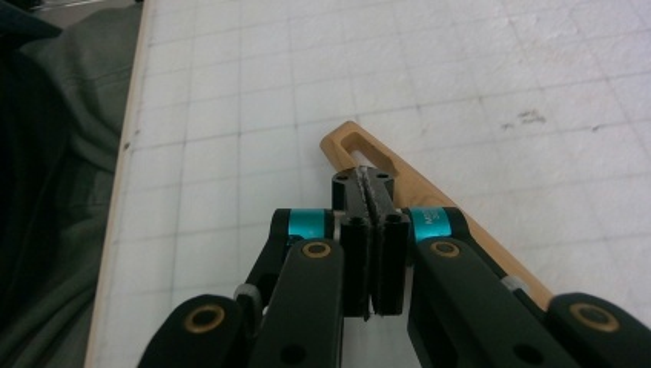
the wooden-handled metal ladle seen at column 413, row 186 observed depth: 9 cm
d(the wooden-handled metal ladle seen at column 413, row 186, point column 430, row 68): 7 cm
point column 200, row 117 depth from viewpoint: 14 cm
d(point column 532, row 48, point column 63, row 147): 29 cm
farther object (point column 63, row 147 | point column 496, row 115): point column 63, row 147
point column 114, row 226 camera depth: 13 cm
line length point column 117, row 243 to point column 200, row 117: 6 cm
